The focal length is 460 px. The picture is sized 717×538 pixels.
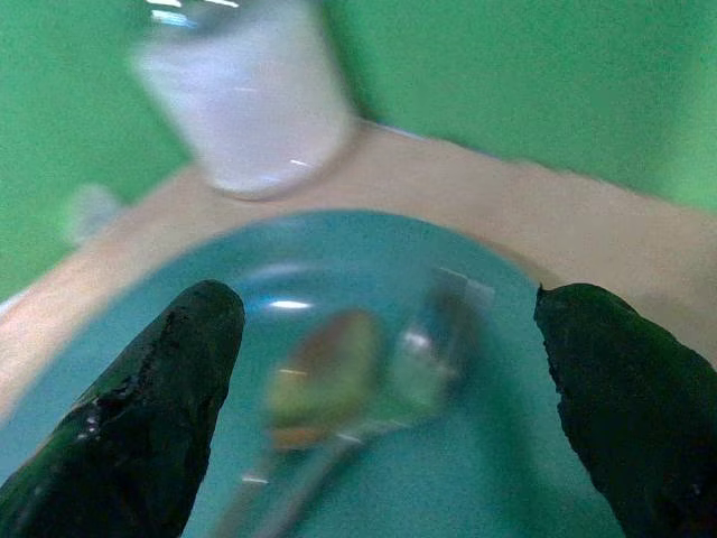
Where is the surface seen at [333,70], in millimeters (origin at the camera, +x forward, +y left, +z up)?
(274, 15, 117)

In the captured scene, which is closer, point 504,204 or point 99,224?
point 504,204

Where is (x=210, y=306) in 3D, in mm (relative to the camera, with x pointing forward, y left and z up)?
(79, 26, -7)

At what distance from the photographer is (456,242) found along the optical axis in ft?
0.62

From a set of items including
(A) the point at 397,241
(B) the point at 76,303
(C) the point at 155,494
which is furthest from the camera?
(B) the point at 76,303

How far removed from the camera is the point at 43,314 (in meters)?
0.30

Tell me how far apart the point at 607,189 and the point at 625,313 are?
0.16m

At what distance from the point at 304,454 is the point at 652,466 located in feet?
0.41

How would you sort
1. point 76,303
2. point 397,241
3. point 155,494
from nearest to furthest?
point 155,494, point 397,241, point 76,303

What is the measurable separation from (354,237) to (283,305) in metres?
0.05

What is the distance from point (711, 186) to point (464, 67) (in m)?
0.11

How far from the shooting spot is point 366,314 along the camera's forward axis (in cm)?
19.0

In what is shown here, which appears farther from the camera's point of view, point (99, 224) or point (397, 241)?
point (99, 224)

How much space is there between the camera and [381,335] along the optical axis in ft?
0.59

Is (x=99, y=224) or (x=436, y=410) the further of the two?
(x=99, y=224)

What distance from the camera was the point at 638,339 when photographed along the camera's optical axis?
0.07m

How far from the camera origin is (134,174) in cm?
33.3

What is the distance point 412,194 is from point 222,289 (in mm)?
183

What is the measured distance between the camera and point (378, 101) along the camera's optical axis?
280mm

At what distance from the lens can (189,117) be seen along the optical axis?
25.3 cm

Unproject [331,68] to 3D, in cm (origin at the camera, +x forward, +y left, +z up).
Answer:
(27.2, 1.7, 11.7)

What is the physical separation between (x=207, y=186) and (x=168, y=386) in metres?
0.28

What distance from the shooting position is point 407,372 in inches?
6.49
